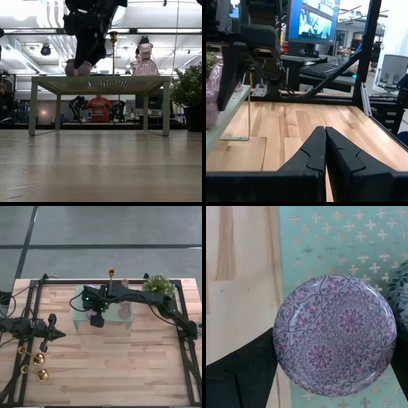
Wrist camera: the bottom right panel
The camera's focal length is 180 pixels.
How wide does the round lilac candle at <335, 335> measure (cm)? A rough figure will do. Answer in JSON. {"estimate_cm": 6}
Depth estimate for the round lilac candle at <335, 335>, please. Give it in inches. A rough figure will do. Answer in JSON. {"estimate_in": 4}
